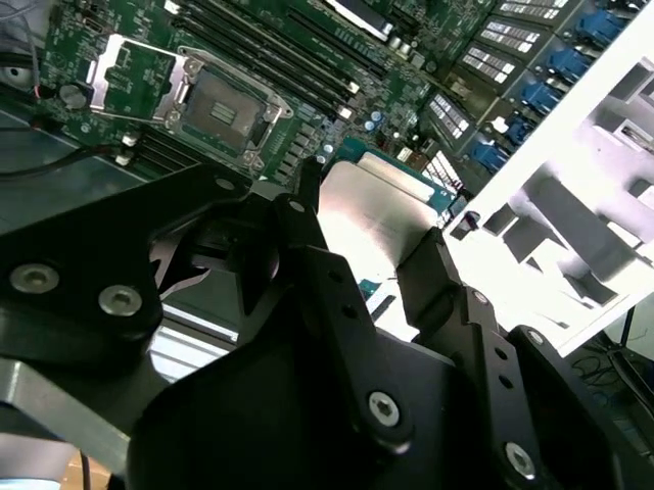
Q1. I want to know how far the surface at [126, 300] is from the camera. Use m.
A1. Roughly 0.067 m.

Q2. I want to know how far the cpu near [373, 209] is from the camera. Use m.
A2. Roughly 0.147 m.

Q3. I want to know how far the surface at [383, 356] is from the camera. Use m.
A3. Roughly 0.075 m.

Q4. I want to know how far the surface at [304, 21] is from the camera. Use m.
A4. Roughly 0.304 m.

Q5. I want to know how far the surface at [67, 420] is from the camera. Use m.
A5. Roughly 0.060 m.

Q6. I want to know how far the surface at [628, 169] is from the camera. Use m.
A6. Roughly 0.387 m.

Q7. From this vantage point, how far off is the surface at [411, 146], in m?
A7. Roughly 0.348 m.

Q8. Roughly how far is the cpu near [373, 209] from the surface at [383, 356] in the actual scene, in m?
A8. Roughly 0.080 m.

